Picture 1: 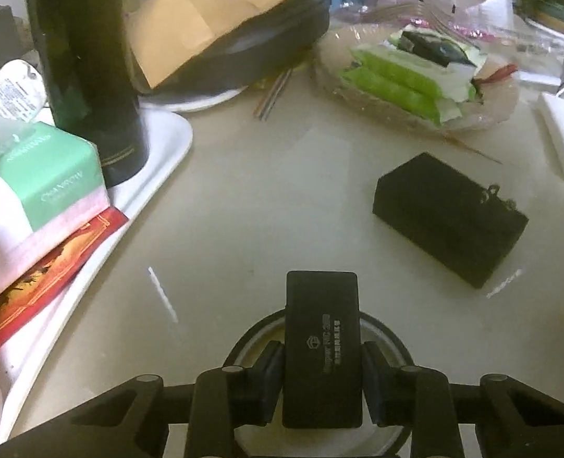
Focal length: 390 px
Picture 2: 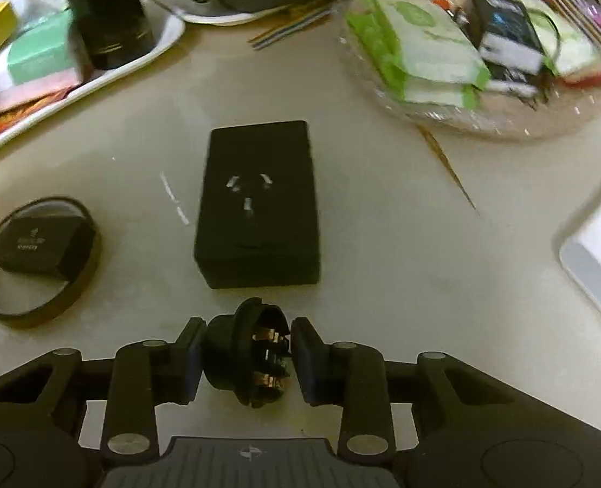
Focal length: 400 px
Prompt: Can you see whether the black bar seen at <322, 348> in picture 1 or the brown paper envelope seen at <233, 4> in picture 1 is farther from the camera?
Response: the brown paper envelope

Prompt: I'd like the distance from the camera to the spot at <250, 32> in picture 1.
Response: 29.6 cm

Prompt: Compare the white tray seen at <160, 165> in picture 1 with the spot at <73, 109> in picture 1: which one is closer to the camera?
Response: the spot at <73, 109> in picture 1

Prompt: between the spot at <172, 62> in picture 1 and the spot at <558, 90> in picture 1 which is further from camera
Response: the spot at <558, 90> in picture 1

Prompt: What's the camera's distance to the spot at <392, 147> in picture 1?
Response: 29.8 cm

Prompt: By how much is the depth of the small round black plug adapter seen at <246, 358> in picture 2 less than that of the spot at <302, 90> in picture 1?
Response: 24.9 cm

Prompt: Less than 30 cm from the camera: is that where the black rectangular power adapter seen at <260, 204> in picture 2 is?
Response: yes

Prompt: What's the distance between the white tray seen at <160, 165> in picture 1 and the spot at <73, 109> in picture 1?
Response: 7.5 cm

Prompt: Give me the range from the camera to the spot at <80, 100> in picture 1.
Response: 21.6 cm

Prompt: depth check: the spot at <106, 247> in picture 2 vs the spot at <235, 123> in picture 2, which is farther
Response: the spot at <235, 123> in picture 2

